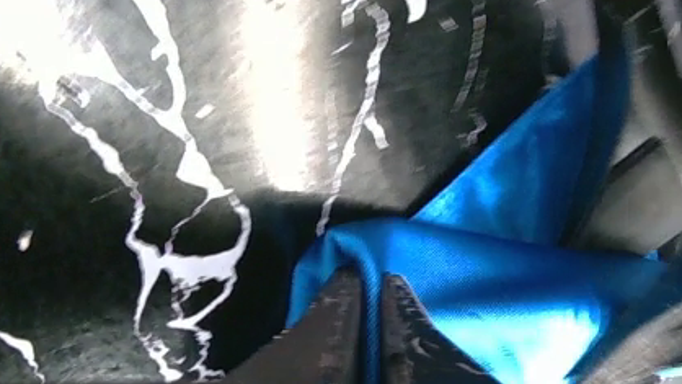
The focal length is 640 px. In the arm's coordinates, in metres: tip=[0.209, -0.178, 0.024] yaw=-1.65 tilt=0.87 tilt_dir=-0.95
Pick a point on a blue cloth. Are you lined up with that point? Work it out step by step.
Blue cloth: pixel (519, 303)
Spot straight below the gripper: (374, 286)
Error right in the picture ≈ 0.039 m
Error up in the picture ≈ -0.012 m
Picture right, in the arm's axes = (cos(yaw), sin(yaw)) = (cos(-1.65), sin(-1.65)) = (-0.079, -0.997)
Picture up, in the arm's axes = (-sin(yaw), cos(yaw)) = (0.997, -0.079)
Move = error right × picture right + error up × picture up = 0.039 × (-0.079, -0.997) + (-0.012) × (0.997, -0.079) = (-0.015, -0.038) m
Target = tip + move = (0.209, -0.178) + (-0.015, -0.038) = (0.194, -0.216) m
Length of the move = √((-0.015)² + (-0.038)²) = 0.041 m
Lined up (within 0.02 m)? 0.041 ≥ 0.02, so no
